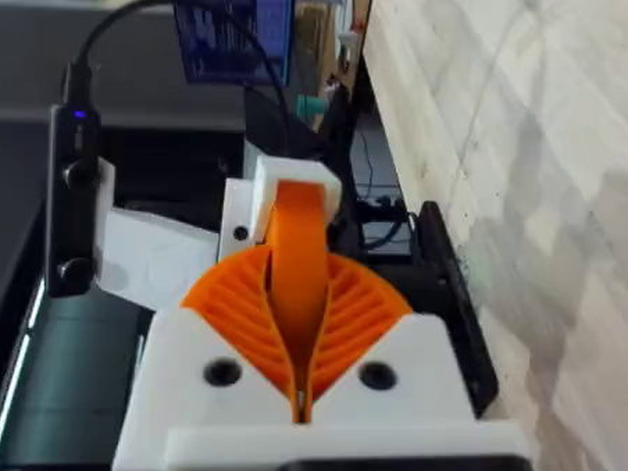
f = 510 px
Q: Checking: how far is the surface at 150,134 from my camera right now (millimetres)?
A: 3783 mm or so.
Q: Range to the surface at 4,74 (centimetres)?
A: The depth is 301.7 cm.
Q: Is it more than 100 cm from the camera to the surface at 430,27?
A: No
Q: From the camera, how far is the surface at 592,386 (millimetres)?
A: It's about 274 mm away.
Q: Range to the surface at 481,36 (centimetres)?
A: Looks like 42.1 cm.
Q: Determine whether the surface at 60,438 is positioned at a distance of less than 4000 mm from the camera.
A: Yes
